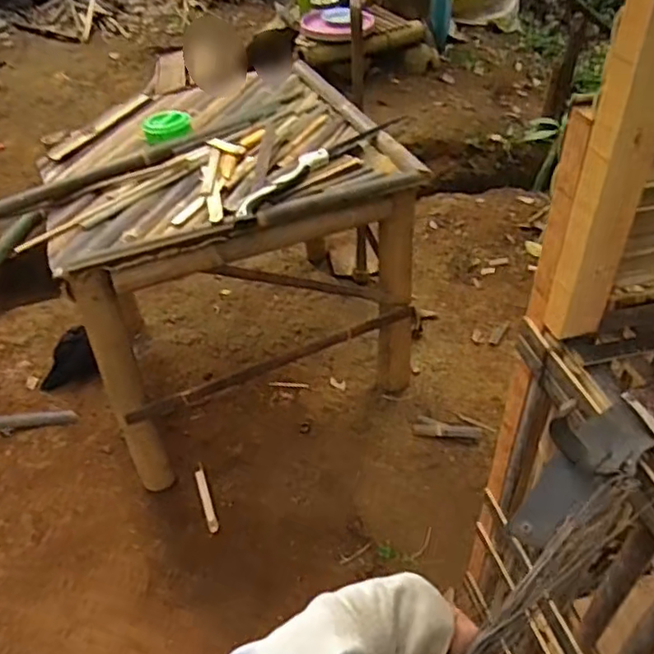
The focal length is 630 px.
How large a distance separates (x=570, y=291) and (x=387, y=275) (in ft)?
2.944

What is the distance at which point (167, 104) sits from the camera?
1881 millimetres

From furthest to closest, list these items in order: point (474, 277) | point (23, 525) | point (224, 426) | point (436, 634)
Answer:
point (474, 277), point (224, 426), point (23, 525), point (436, 634)

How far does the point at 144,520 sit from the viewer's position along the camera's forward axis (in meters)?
1.554

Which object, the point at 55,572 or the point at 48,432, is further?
the point at 48,432

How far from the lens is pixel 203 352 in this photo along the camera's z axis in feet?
6.557

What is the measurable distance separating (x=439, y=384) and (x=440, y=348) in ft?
0.476

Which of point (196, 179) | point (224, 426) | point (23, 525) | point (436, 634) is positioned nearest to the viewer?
point (436, 634)

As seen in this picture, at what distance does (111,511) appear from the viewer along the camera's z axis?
1578mm

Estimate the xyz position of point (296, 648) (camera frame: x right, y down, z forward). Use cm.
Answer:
(-1.2, 12.6, 24.7)

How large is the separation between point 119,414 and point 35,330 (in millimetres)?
893

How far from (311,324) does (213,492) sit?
0.677m

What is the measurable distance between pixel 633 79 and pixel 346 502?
120.6cm

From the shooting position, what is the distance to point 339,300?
2.144 meters

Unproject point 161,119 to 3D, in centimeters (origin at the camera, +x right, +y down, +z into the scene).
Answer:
(-43.6, -54.9, 166.8)

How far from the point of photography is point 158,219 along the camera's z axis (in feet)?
4.311

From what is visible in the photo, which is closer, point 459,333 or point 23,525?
point 23,525

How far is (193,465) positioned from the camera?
162.5 cm

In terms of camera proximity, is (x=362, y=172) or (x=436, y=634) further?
(x=362, y=172)

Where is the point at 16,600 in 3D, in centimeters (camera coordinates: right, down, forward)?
(-71.1, 62.8, 145.0)

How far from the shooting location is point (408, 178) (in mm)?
1337

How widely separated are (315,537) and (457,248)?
1.325 metres

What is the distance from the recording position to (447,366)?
72.89 inches
